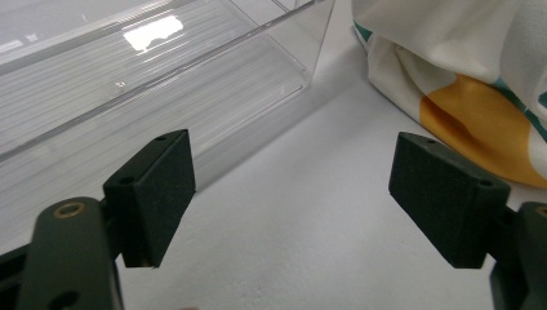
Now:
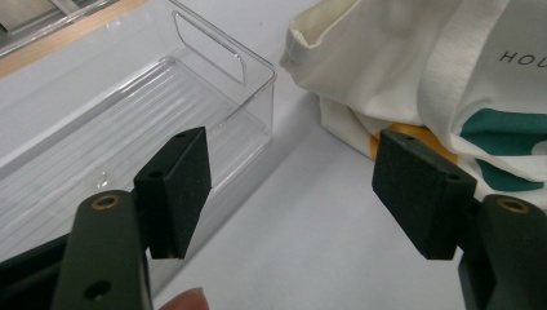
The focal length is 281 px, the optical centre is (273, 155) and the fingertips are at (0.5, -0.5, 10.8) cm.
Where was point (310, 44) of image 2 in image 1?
out of view
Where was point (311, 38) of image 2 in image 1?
out of view
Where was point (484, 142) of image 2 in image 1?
out of view
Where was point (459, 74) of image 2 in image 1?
out of view
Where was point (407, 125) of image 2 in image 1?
[475, 81]
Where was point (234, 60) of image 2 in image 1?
out of view
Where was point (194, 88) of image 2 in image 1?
[231, 19]
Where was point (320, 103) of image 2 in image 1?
[369, 54]
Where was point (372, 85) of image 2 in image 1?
[443, 28]
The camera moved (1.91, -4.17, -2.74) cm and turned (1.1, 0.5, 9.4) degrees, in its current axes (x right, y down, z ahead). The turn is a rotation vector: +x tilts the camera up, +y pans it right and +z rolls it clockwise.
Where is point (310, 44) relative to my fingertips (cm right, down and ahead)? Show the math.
Same point in image 1: out of view, so can't triangulate
Depth ≈ 16.6 cm
Right of the camera = (x - centre x) · depth / focal length = (310 - 273) · 16.6 / 281 = 2.2 cm
Down from the camera = (y - centre y) · depth / focal length = (44 - 155) · 16.6 / 281 = -6.6 cm
Offset = (right, down, depth) - fingertips = (2.2, -6.6, 16.6) - (0.5, -0.5, 10.8) = (1.7, -6.1, 5.8) cm
Is that point where the fingertips would close? no
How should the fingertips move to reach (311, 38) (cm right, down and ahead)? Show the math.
Same point in image 1: out of view, so can't triangulate
Depth ≈ 16.6 cm
Right of the camera = (x - centre x) · depth / focal length = (311 - 273) · 16.6 / 281 = 2.2 cm
Down from the camera = (y - centre y) · depth / focal length = (38 - 155) · 16.6 / 281 = -6.9 cm
Offset = (right, down, depth) - fingertips = (2.2, -6.9, 16.6) - (0.5, -0.5, 10.8) = (1.7, -6.4, 5.8) cm
Is that point where the fingertips would close? no
